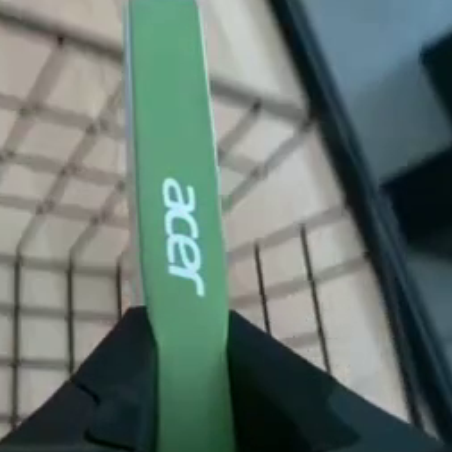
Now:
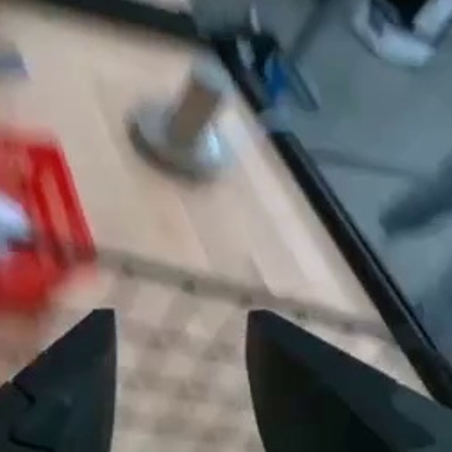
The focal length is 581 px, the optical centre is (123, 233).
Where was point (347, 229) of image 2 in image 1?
out of view
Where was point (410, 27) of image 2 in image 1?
out of view
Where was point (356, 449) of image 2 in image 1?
on the gripper
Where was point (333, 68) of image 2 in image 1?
out of view
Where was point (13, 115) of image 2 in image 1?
out of view
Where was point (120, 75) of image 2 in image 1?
out of view
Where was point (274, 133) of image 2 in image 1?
out of view
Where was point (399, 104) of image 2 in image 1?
out of view
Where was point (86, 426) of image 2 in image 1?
on the gripper
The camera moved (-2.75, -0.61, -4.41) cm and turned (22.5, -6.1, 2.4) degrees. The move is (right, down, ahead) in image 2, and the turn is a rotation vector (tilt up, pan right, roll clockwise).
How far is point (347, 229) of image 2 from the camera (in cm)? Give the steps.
Same point in image 1: out of view, so can't triangulate
Depth ≈ 53.8 cm
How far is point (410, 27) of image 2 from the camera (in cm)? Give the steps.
Same point in image 1: out of view, so can't triangulate
Depth ≈ 376.1 cm
